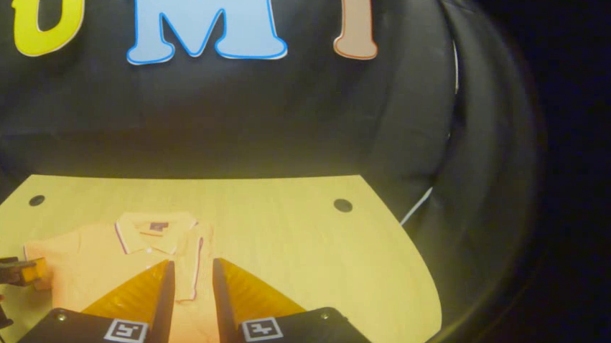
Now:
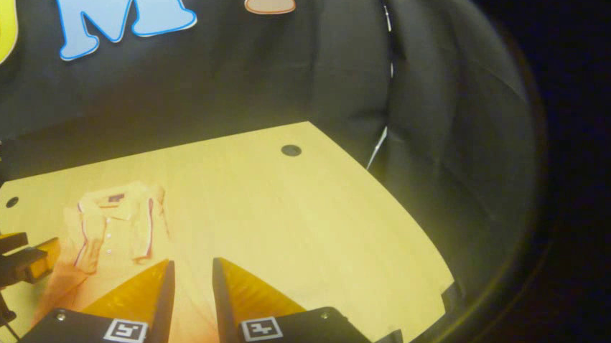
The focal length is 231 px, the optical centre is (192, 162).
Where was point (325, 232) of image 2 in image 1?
[361, 295]
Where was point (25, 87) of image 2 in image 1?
[78, 83]
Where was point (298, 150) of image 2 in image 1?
[349, 206]
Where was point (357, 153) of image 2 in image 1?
[399, 216]
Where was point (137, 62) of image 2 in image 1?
[212, 83]
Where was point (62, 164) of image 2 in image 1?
[101, 171]
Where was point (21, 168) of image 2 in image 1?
[55, 165]
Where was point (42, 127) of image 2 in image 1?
[88, 129]
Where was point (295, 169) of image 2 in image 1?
[344, 226]
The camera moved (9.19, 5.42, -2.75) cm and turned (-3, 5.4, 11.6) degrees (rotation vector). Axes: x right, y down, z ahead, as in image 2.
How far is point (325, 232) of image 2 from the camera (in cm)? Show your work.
In image 1: (361, 295)
Lens distortion: too large to triangulate
Depth by eye: about 32.3 cm
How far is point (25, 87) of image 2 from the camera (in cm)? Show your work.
In image 1: (78, 83)
Lens distortion: too large to triangulate
Depth by eye: about 50.7 cm
